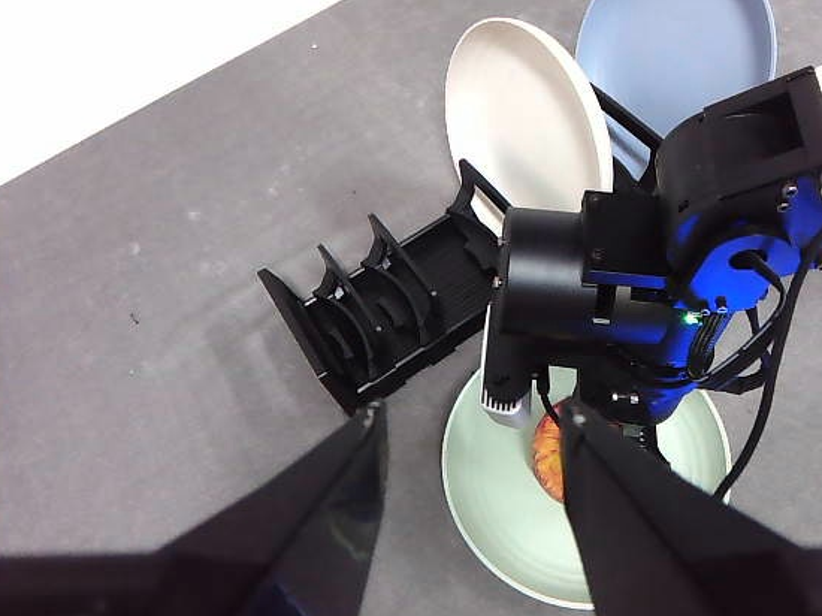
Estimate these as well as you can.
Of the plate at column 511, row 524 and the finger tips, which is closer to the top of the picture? the finger tips
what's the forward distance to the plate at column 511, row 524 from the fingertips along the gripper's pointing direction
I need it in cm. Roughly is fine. about 28cm
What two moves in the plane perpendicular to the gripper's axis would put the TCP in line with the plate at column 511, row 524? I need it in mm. 27mm right, 255mm down
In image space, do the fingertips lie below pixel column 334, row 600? no
